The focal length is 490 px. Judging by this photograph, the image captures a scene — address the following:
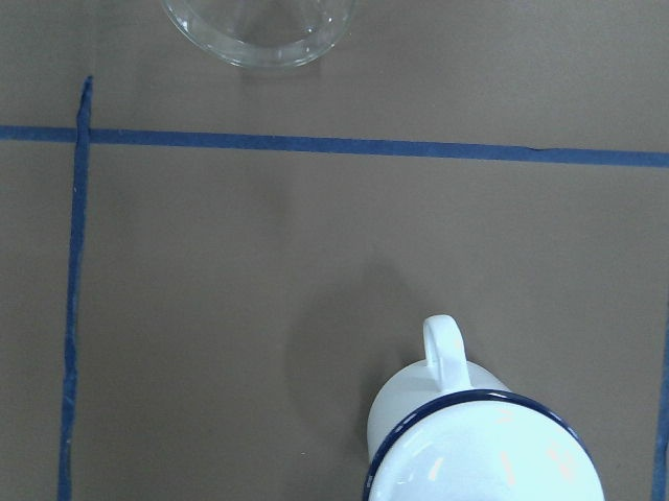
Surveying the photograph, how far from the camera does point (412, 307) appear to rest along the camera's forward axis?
0.321 m

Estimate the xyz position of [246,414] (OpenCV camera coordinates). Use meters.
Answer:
(-0.059, 0.108, 0.324)

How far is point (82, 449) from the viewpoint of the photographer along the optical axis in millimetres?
326

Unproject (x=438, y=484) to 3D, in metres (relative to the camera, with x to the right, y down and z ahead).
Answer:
(0.046, 0.102, 0.214)

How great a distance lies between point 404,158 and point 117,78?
0.646 ft

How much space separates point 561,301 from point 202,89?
0.901 ft

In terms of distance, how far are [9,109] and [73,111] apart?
0.044 meters

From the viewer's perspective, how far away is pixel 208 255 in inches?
12.71

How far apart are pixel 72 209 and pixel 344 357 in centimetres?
20.6

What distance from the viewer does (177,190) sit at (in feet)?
1.058

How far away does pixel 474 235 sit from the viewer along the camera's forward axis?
1.047 ft

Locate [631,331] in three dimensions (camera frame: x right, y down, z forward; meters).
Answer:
(0.195, 0.051, 0.318)

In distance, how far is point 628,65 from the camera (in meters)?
0.315

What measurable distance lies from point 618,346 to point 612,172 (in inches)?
4.48

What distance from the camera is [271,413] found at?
1.062ft

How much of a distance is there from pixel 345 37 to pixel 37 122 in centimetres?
21.3

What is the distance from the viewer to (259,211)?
32.2 centimetres

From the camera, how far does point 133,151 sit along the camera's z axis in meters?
0.323
